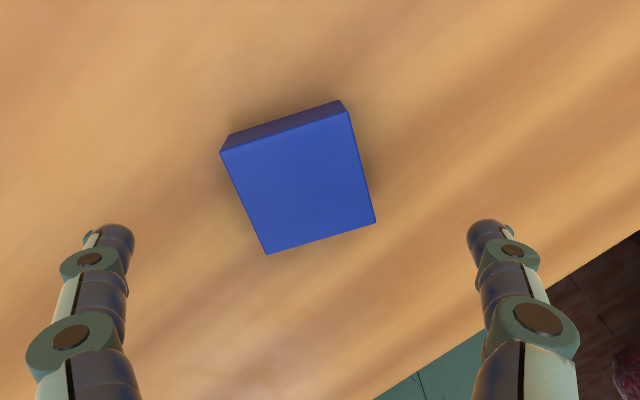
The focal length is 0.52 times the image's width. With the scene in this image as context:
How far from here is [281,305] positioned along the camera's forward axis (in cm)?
16.7

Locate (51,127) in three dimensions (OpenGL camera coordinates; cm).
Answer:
(-9.5, 2.6, -12.1)

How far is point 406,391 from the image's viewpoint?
11.31 inches

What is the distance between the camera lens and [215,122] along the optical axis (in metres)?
0.12

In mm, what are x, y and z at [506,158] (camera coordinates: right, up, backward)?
(77, 17, -141)

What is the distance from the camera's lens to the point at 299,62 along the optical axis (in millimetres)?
118

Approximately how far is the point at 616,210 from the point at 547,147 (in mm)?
54

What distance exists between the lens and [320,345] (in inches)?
7.18

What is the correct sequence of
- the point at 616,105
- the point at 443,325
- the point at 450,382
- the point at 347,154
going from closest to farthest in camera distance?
the point at 347,154 → the point at 616,105 → the point at 443,325 → the point at 450,382

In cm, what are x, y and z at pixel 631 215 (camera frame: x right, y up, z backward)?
(14.6, -0.7, -16.0)

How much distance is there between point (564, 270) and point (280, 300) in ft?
0.47

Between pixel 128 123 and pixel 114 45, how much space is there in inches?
1.01

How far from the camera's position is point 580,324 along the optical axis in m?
0.92

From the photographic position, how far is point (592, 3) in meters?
0.12

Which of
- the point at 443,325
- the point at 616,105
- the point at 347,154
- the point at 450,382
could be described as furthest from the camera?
the point at 450,382

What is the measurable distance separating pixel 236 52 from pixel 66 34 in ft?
0.17

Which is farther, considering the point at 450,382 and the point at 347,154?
the point at 450,382

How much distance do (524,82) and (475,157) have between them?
0.03 metres

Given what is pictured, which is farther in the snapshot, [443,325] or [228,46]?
[443,325]

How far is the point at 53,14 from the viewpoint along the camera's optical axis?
0.11m

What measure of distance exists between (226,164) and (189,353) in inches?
4.67

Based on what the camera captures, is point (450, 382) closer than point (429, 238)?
No

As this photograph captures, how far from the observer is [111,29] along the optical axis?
0.11m
